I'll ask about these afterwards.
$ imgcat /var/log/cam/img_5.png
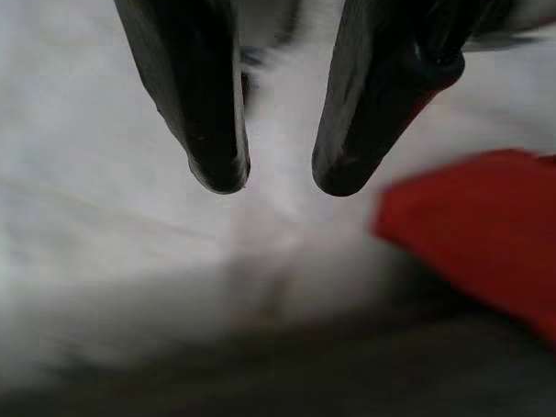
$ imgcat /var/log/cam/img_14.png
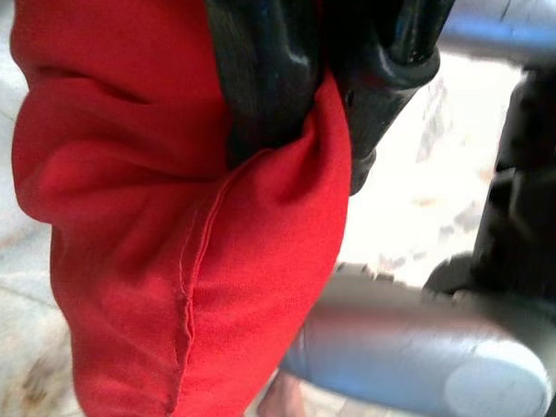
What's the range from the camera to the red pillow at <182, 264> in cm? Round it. 7 centimeters
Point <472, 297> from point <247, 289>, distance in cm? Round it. 23 centimeters
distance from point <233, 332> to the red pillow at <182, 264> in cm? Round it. 2 centimeters
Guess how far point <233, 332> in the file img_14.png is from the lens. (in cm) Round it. 7 centimeters
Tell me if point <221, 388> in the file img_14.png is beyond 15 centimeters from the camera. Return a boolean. false
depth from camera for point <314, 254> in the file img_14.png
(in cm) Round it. 7 centimeters
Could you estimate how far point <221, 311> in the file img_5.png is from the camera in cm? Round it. 71 centimeters
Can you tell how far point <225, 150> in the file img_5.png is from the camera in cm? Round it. 7 centimeters
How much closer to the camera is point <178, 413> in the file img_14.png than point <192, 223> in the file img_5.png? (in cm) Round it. 53 centimeters
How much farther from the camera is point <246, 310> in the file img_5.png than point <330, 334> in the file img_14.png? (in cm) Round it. 49 centimeters
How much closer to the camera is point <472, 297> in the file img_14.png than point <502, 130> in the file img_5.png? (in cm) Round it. 51 centimeters
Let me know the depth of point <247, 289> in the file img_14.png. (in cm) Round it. 7 centimeters
